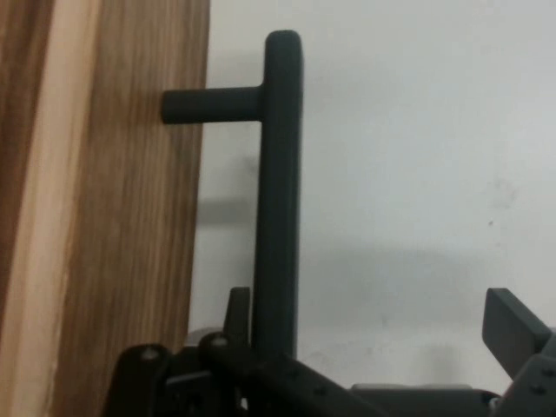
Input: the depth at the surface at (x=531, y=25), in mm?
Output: Approximately 271 mm
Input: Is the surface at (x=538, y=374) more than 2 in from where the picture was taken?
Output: Yes
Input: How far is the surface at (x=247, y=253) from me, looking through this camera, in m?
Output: Approximately 0.268 m
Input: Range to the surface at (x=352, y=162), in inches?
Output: Approximately 10.6 in
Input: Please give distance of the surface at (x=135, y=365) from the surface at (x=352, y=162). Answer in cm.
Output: Approximately 17.8 cm
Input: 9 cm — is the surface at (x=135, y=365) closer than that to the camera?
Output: No
